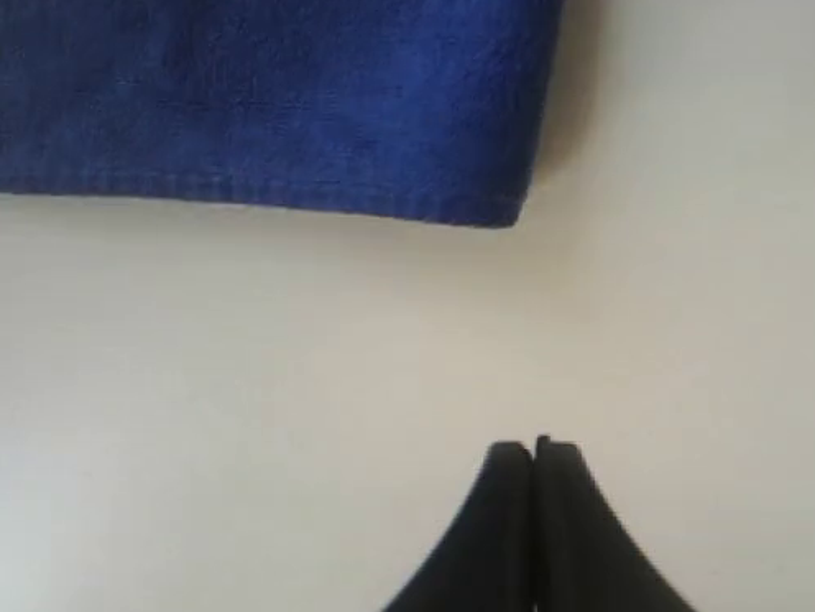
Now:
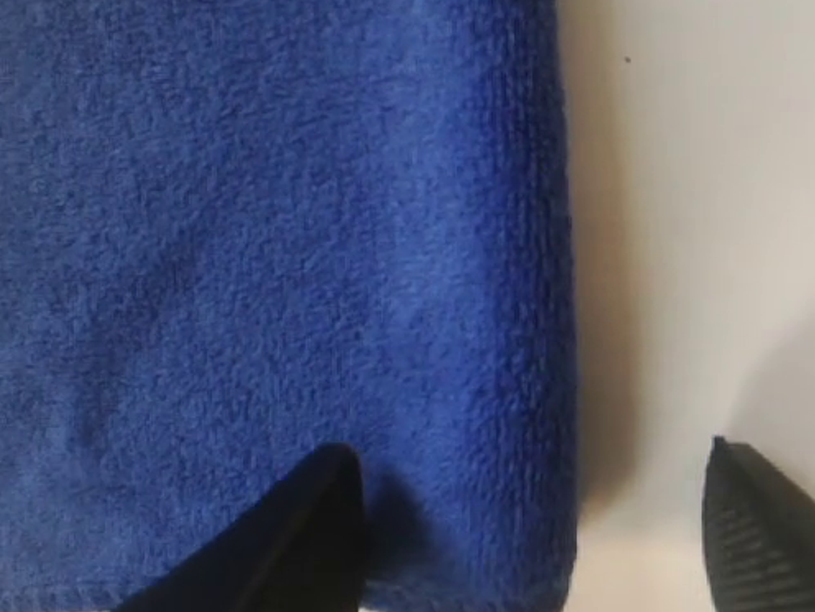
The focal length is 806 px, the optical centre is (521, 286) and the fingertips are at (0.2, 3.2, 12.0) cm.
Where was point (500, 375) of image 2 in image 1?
[512, 42]
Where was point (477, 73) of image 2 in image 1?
out of view
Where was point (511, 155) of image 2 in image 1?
out of view
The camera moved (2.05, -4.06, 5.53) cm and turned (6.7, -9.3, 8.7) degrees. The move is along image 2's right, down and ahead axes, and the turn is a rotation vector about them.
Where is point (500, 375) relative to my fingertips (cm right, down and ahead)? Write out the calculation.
Match in image 1: (512, 42)
Lens distortion: small
Without the rotation = (512, 42) rotated by (-6.7, 9.3, -8.7) degrees = (613, 134)
Shift in y = 134 - 375 = -241 px
Pixels from centre = 134 - 286 = -152 px
Depth = (focal length × move down - pixels from centre × move ahead) / shift = (806 × (-4.06) - (-152) × 5.53) / (-241) = (-3272.36 - (-840.56)) / (-241) = -2431.8 / (-241) = 10.1 cm
Right of the camera = (x - centre x) × depth / focal length = (500 - 521) × 10.1 / 806 = -0.3 cm
Down from the camera = (y - centre y) × depth / focal length = (375 - 286) × 10.1 / 806 = 1.1 cm
Offset = (right, down, depth) - fingertips = (-0.3, 1.1, 10.1) - (0.2, 3.2, 12.0) = (-0.5, -2.1, -1.9) cm
Between the fingers? no
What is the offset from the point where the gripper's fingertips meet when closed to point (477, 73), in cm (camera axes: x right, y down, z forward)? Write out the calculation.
Match in image 1: out of view, so can't triangulate
Estimated depth ≈ 10.4 cm
Right of the camera = (x - centre x) × depth / focal length = (477 - 521) × 10.4 / 806 = -0.6 cm
Down from the camera = (y - centre y) × depth / focal length = (73 - 286) × 10.4 / 806 = -2.7 cm
Offset = (right, down, depth) - fingertips = (-0.6, -2.7, 10.4) - (0.2, 3.2, 12.0) = (-0.8, -5.9, -1.6) cm
Between the fingers? no
